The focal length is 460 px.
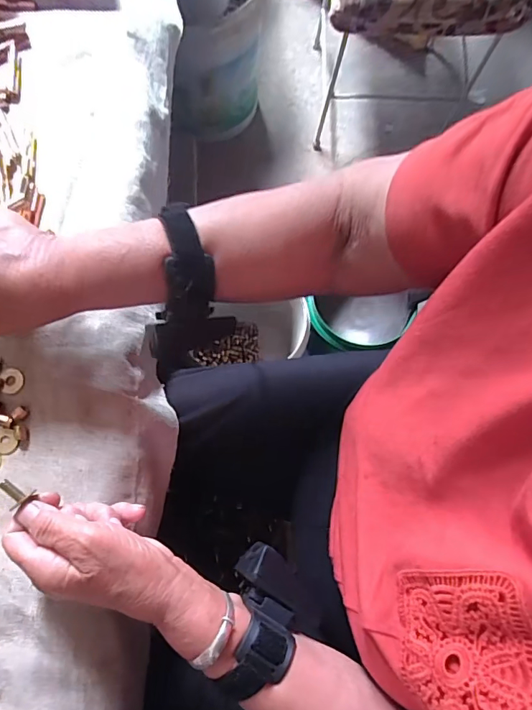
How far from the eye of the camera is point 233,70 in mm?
1028

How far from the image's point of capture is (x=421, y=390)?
0.302 m

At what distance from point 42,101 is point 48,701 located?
51.4cm

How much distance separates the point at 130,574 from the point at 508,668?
201 millimetres

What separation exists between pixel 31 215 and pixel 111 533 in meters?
0.301

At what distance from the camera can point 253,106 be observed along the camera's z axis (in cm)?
117.4

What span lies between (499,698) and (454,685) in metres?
0.021

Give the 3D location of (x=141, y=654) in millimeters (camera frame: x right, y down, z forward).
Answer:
(-95, 226, 297)

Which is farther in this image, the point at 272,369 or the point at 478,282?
the point at 272,369

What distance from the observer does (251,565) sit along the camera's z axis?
30.5 centimetres

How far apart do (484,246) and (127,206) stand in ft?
1.019

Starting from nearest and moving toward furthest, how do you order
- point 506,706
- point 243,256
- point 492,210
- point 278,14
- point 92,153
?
1. point 506,706
2. point 492,210
3. point 243,256
4. point 92,153
5. point 278,14

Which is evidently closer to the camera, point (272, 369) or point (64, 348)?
point (64, 348)

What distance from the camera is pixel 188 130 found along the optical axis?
1.144 metres

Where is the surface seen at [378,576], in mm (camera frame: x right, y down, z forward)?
(71, 147, 282)

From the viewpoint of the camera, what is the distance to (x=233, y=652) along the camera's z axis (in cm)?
25.6

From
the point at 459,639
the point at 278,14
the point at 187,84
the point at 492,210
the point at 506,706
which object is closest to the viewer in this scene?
the point at 506,706

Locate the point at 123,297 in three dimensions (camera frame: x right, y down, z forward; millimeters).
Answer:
(-106, -35, 338)

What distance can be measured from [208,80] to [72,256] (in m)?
0.832

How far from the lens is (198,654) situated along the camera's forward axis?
0.252m

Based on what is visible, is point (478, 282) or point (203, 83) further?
point (203, 83)

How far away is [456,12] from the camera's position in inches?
34.17

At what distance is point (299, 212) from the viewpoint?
0.349 m
